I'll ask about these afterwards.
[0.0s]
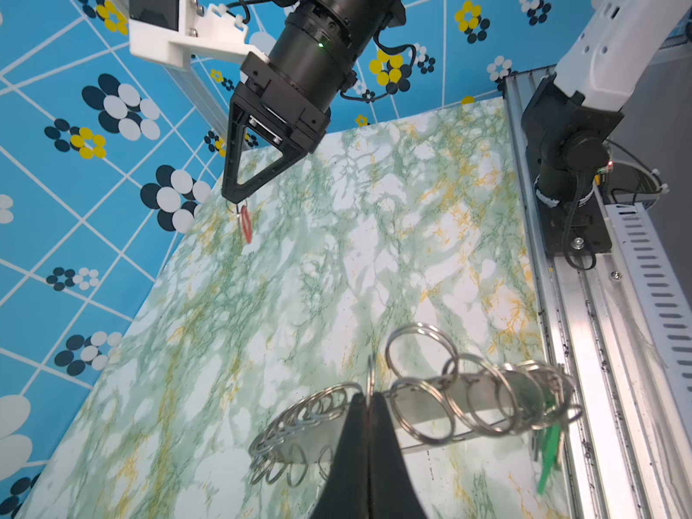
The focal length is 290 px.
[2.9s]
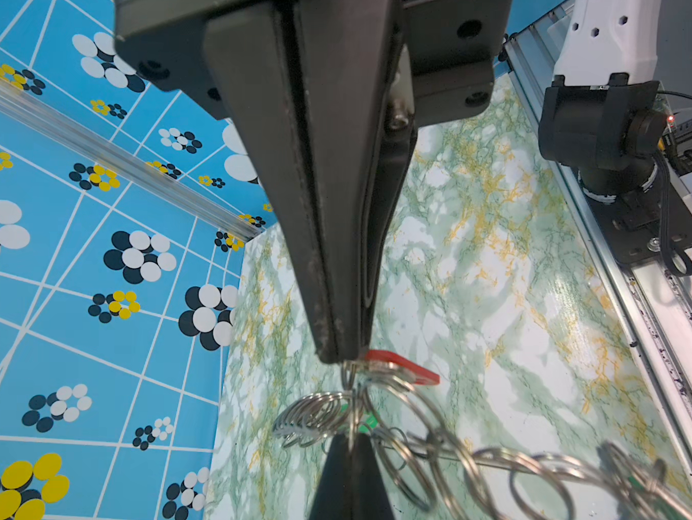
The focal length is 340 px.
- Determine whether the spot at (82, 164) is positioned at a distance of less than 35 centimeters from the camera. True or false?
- false
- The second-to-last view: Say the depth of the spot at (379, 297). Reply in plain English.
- I'd estimate 42.0 centimeters.
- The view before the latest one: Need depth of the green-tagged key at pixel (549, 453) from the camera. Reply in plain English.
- Roughly 26.4 centimeters.
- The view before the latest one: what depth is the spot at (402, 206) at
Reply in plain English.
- The spot at (402, 206) sits about 49.2 centimeters away.
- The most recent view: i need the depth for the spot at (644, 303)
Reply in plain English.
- That's 33.4 centimeters.
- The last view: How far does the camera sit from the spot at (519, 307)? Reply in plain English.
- The depth is 40.6 centimeters.
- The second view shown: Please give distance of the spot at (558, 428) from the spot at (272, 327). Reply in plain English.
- That's roughly 51.4 centimeters.
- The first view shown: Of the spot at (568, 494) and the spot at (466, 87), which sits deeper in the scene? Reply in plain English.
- It would be the spot at (466, 87).
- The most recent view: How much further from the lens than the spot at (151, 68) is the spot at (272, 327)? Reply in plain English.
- About 61.5 centimeters further away.
